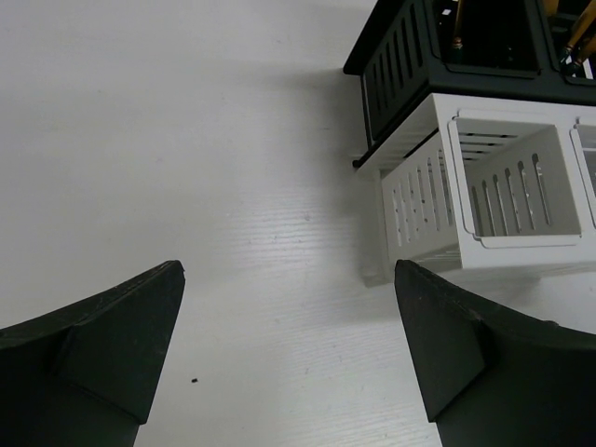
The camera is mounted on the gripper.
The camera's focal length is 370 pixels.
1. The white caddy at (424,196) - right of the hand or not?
Yes
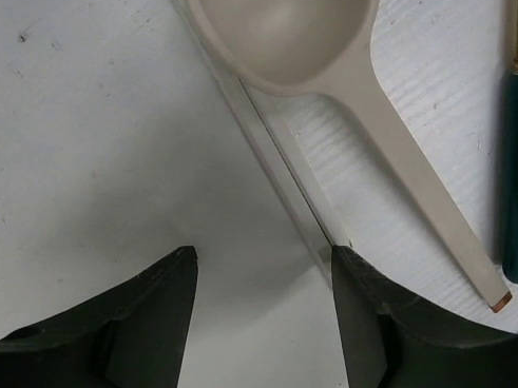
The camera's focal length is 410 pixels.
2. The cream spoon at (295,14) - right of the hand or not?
Yes
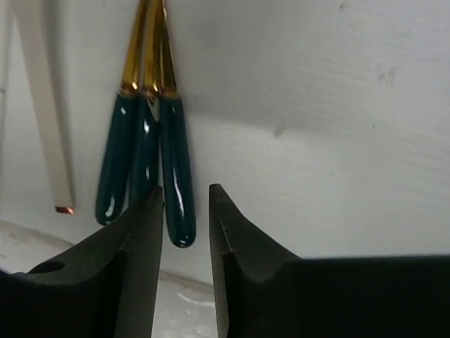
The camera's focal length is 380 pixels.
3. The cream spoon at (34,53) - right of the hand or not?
No
